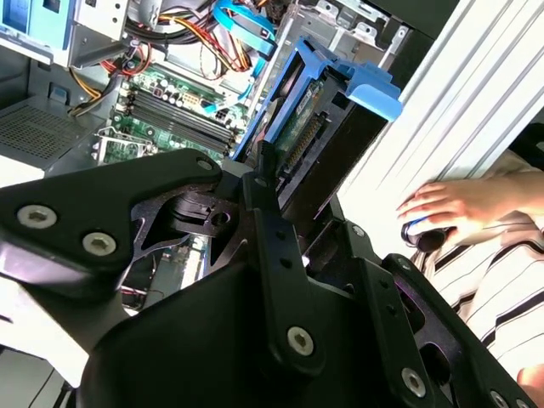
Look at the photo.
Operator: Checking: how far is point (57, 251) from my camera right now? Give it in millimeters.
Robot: approximately 62 millimeters
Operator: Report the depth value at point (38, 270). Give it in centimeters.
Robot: approximately 6.3 centimeters
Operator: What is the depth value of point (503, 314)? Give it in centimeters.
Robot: approximately 65.4 centimeters
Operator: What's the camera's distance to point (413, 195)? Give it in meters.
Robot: approximately 0.524 meters
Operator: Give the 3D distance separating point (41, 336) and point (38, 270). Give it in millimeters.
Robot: approximately 14 millimeters
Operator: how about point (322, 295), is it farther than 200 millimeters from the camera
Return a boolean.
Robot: false
